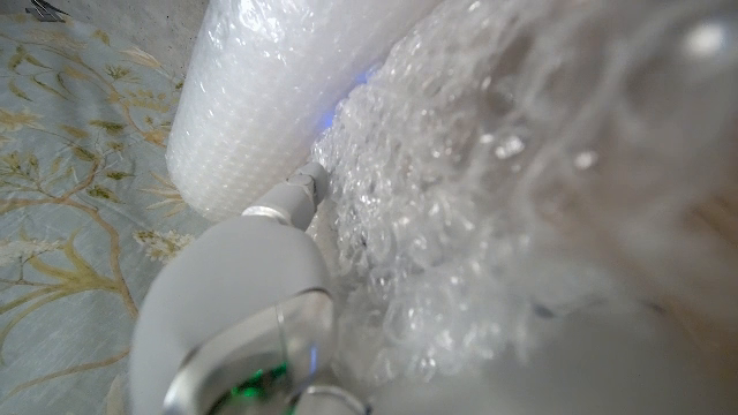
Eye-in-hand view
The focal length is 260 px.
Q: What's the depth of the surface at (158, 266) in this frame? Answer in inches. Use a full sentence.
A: The z-distance from the camera to the surface at (158, 266) is 15 inches.
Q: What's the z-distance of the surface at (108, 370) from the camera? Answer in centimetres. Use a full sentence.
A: Measured from the camera, the surface at (108, 370) is 29 centimetres away.
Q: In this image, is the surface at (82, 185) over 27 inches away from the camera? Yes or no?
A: No
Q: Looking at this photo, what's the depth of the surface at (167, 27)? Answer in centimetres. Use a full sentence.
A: The surface at (167, 27) appears at a camera distance of 76 centimetres.
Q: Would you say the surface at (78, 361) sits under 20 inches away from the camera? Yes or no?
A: Yes
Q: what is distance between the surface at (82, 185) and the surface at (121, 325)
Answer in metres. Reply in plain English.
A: Straight-line distance, the surface at (82, 185) to the surface at (121, 325): 0.23 metres.
